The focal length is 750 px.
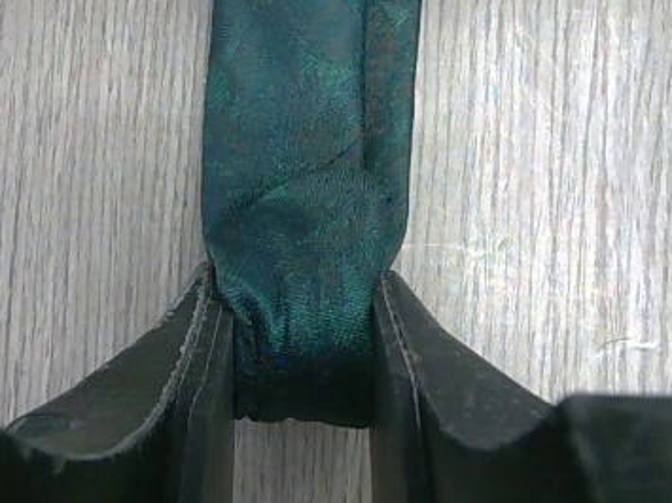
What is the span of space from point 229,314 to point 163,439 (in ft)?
0.161

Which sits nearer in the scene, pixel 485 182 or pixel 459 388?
pixel 459 388

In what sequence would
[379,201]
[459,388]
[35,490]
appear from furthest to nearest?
[379,201]
[459,388]
[35,490]

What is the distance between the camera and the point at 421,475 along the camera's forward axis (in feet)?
0.222

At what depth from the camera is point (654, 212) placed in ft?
0.506

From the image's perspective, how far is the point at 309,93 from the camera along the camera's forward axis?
146mm

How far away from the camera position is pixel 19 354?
0.156 m

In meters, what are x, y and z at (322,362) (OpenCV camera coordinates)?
(-0.002, 0.019, 0.132)

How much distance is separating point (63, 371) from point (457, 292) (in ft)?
0.274

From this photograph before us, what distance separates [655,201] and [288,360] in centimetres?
8.3

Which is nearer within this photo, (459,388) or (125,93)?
(459,388)

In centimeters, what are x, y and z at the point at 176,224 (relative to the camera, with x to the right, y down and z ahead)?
(-3.3, -0.6, 15.6)

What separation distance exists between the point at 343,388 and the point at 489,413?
0.185ft

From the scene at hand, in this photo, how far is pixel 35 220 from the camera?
0.513ft

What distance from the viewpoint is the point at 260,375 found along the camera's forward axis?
0.433 feet

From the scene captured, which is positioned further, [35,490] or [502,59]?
[502,59]

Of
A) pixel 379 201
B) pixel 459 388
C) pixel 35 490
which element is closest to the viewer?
pixel 35 490

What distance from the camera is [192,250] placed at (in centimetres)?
15.6

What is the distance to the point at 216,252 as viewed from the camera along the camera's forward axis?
141 mm

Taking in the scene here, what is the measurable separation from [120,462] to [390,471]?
4.6cm

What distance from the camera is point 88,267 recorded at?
15.6 centimetres

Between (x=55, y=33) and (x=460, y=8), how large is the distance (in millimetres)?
88

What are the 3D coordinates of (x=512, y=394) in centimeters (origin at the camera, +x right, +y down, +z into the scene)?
(2.0, 1.6, 8.6)
